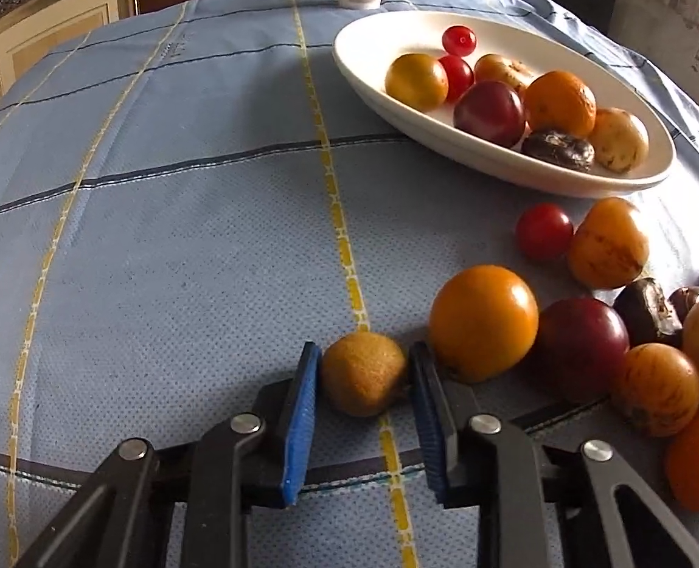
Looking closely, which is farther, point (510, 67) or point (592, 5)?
point (592, 5)

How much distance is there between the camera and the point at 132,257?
0.153m

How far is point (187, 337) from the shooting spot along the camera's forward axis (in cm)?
13.4

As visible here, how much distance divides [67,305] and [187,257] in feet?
0.217

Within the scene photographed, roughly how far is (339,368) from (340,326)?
33mm

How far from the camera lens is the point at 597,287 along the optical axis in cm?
13.7

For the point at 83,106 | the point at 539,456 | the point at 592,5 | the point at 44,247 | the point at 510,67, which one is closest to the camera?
the point at 539,456

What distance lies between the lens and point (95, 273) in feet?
0.484

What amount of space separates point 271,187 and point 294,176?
0.042 feet

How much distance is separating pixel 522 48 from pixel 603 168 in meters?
0.176

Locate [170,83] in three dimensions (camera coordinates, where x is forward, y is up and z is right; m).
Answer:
(0.247, 0.159, -0.147)

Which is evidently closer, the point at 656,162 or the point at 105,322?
the point at 105,322

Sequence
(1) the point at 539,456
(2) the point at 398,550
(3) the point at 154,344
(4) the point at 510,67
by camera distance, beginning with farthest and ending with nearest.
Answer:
(4) the point at 510,67
(3) the point at 154,344
(2) the point at 398,550
(1) the point at 539,456

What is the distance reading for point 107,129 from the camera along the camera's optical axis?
0.692ft

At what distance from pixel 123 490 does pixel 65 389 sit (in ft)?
0.315

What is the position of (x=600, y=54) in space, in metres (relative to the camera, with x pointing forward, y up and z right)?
(0.359, 0.315, 0.347)

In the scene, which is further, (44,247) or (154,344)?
(44,247)

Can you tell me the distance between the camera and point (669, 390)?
0.297 ft

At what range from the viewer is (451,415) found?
8.3cm

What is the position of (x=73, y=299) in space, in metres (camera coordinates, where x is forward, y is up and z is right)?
(0.139, -0.009, -0.128)

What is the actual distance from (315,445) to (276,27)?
0.385 metres

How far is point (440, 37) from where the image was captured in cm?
27.7

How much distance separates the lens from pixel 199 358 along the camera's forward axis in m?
0.130
